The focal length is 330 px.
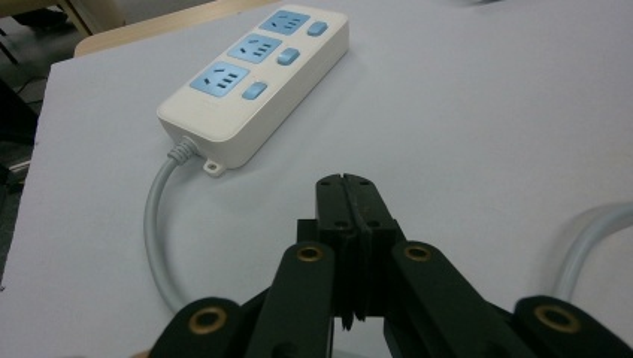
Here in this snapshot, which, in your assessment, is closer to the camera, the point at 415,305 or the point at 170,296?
the point at 415,305

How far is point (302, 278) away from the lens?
6.4cm

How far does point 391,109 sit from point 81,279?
22.7 centimetres

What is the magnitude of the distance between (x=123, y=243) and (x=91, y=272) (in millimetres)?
21

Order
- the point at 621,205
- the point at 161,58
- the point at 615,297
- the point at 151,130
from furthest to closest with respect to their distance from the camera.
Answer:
the point at 161,58 → the point at 151,130 → the point at 621,205 → the point at 615,297

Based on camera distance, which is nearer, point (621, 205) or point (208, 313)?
point (208, 313)

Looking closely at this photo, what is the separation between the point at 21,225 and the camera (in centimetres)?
21.0

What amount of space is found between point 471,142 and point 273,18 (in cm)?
19.2

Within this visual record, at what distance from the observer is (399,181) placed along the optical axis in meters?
0.203

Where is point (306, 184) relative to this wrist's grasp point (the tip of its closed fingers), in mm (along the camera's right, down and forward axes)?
(-16, -4, 95)

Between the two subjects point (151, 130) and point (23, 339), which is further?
point (151, 130)

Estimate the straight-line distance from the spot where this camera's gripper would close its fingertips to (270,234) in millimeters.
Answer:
88

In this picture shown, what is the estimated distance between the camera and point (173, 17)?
1.357ft

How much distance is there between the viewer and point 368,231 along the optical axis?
3.12 inches

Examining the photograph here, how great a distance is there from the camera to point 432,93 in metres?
0.249

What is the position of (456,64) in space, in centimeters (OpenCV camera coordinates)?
(11.5, -9.5, 26.7)

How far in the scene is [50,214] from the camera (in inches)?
8.43

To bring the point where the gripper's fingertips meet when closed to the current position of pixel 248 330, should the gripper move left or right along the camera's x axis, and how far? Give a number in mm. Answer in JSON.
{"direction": "left", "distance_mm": 22}

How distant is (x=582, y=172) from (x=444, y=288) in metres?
0.194

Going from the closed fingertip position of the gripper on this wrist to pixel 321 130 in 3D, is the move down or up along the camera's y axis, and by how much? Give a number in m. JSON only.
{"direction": "up", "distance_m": 0.043}

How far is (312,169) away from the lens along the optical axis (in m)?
0.215

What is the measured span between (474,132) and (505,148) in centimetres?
2.2

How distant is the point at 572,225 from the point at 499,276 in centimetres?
5.4

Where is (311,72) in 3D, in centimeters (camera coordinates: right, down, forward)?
(-0.4, -8.2, 24.8)

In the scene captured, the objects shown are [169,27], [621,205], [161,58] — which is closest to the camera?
[621,205]

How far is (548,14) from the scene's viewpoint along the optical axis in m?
0.300

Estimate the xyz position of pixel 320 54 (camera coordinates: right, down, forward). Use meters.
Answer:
(0.003, -0.097, 0.250)
